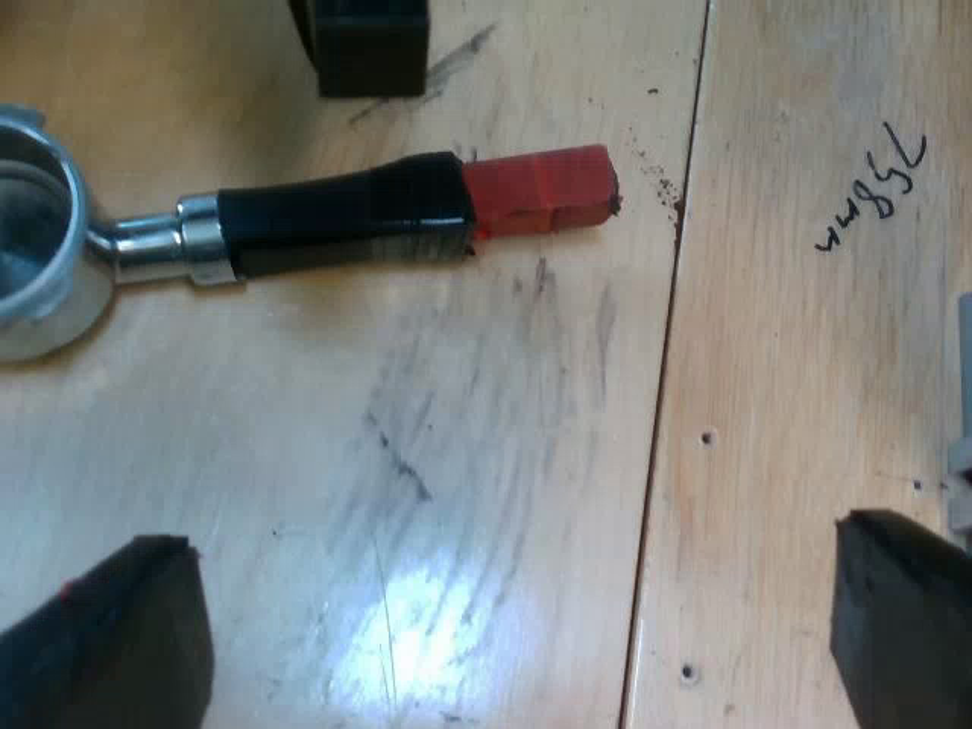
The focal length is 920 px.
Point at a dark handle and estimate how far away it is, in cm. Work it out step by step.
Position in the image: (406, 208)
Edge pixels: (222, 230), (471, 203)
Size in the image = √((471 − 222)² + (230 − 203)²) = 250 px
True size ≈ 7.2 cm
Distance from the camera = focal length × true size ÷ size in the image = 920 × 7.2 ÷ 250 = 26.5 cm
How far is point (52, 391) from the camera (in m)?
0.259
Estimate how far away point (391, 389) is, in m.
0.275
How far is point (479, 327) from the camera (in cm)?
28.7
